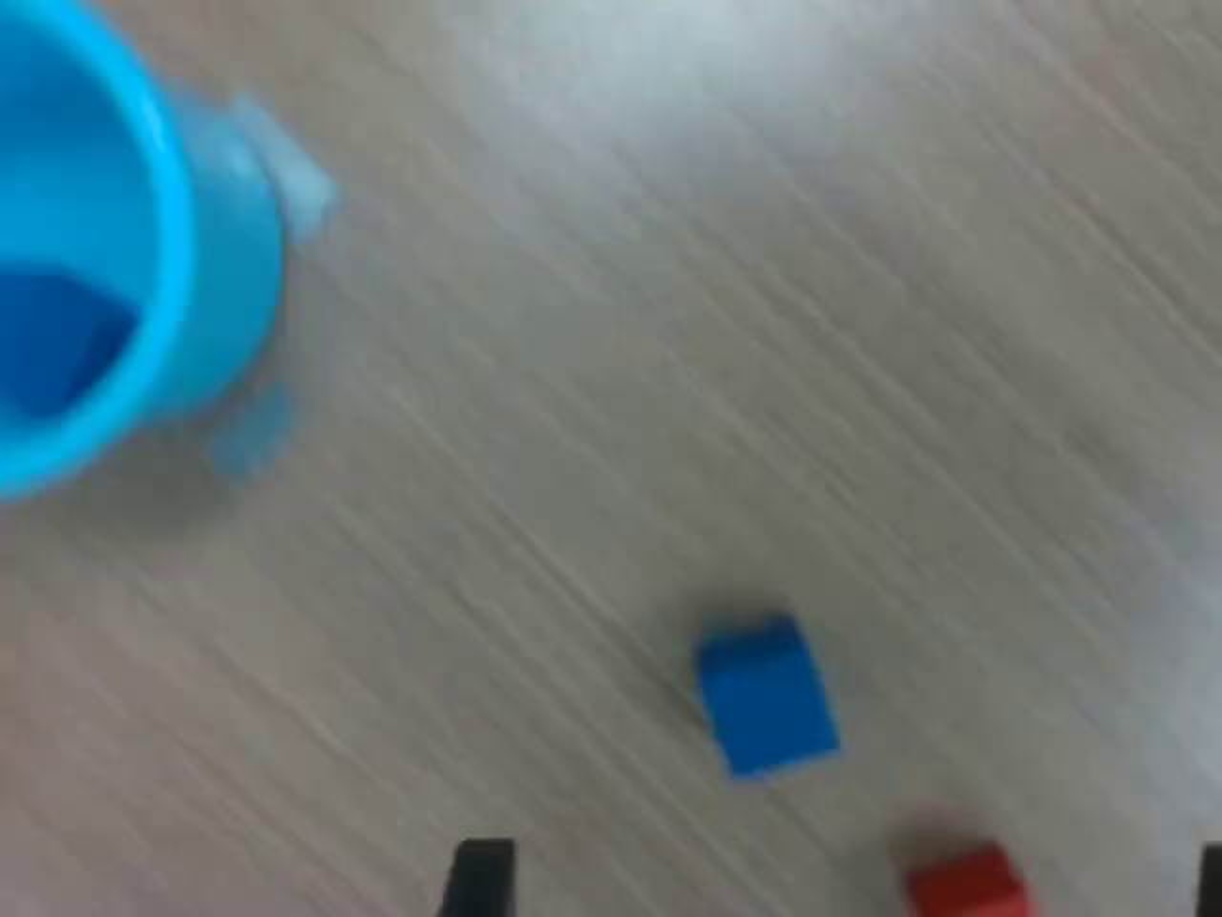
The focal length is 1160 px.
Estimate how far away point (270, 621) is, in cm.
28.5
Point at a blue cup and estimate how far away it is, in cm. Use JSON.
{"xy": [113, 268], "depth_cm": 26.9}
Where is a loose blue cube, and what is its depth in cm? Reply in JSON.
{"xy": [762, 696], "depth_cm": 25.4}
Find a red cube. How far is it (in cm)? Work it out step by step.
Pixel: (963, 885)
Endpoints: (907, 880), (1020, 880)
Span in pixels = 1020 - 907 = 113 px
Physical span ~ 2.7 cm
Depth = focal length * physical span / span in pixels = 1160 * 2.7 / 113 = 27.7 cm
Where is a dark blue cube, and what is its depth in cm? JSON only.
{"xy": [54, 342], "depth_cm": 24.6}
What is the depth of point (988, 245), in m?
0.264
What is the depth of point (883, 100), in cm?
26.1
